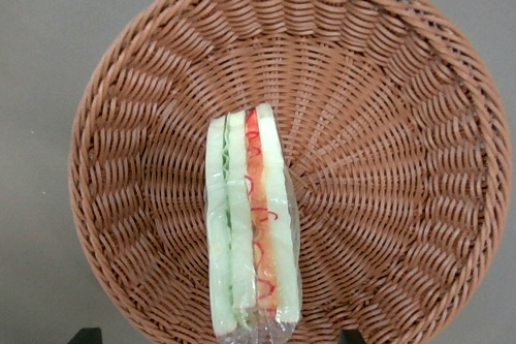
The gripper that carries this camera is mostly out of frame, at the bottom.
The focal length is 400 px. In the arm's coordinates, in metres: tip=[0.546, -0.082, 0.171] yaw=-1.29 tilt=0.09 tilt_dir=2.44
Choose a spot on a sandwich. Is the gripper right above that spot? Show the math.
Sandwich: at (253, 230)
Where the gripper would land: (238, 281)
Gap right in the image ~ 0.007 m
Gap up in the image ~ 0.023 m
Image right, in the arm's axes = (cos(yaw), sin(yaw)) = (cos(-1.29), sin(-1.29)) = (0.277, -0.961)
Image up, in the arm's axes = (-sin(yaw), cos(yaw)) = (0.961, 0.277)
Move = gap right * image right + gap up * image up = 0.007 * (0.277, -0.961) + 0.023 * (0.961, 0.277) = (0.024, 0.000) m
Target = tip + move = (0.546, -0.082) + (0.024, 0.000) = (0.570, -0.082) m
Distance to move = sqrt(0.024**2 + 0.000**2) = 0.024 m
Lined up (within 0.02 m)? 0.024 >= 0.02, so no
